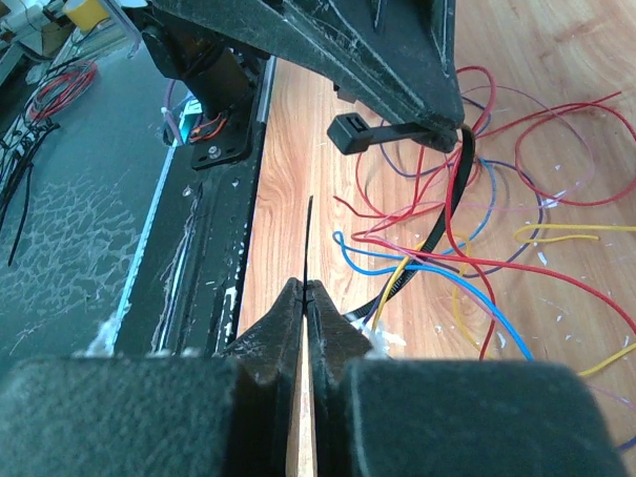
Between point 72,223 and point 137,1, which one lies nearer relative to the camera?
point 137,1

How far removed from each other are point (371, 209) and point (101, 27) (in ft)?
2.795

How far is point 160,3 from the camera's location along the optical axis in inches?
5.77

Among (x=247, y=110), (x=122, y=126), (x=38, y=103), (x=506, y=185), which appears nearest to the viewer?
(x=506, y=185)

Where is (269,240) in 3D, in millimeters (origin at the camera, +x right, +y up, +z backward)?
(-41, -1, -342)

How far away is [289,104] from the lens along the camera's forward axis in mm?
434

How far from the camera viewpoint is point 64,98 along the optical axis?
696 mm

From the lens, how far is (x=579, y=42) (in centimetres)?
32.3

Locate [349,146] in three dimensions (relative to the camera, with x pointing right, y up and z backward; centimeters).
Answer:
(0.7, 1.9, -8.7)

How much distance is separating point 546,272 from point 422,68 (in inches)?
7.03

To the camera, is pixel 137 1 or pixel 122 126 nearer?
pixel 137 1

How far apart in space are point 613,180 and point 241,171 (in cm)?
30.5

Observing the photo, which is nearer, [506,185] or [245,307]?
[506,185]

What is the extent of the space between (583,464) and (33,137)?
828 millimetres

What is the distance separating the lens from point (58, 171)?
0.571 m

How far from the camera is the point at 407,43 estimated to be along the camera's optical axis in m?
0.120

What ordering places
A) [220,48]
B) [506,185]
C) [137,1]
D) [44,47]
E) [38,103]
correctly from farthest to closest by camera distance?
[44,47]
[38,103]
[220,48]
[137,1]
[506,185]

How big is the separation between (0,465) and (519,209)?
11.38 inches

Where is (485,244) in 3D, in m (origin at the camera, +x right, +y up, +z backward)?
(0.108, -0.004, -0.267)

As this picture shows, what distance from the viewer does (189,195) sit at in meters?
0.418

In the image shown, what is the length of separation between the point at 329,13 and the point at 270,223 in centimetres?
24.6

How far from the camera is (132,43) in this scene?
0.726 metres

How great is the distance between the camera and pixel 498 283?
25.1 centimetres
